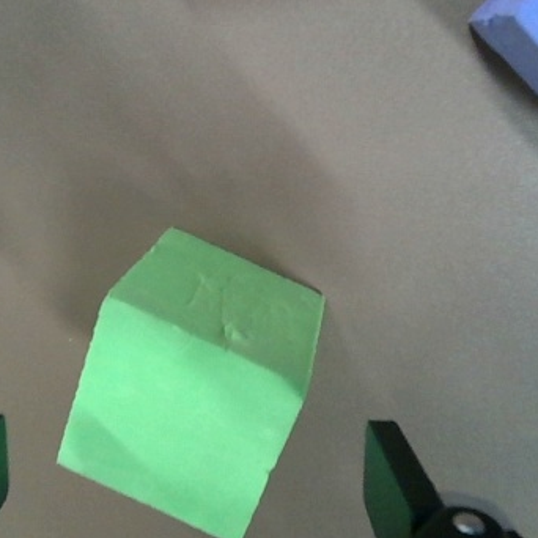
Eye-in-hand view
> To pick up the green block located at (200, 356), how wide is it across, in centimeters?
Roughly 5.8 cm
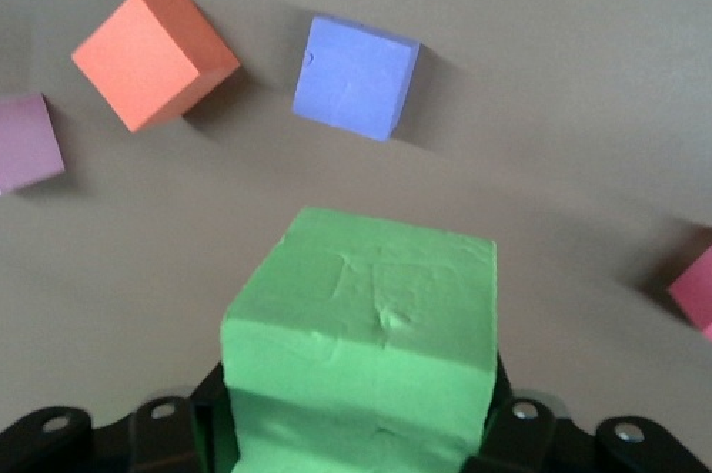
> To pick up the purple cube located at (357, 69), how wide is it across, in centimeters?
Roughly 6.2 cm
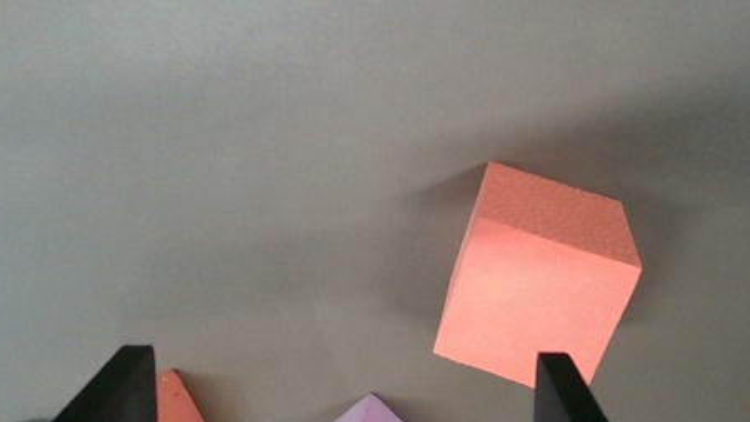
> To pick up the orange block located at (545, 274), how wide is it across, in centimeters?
Roughly 6.1 cm
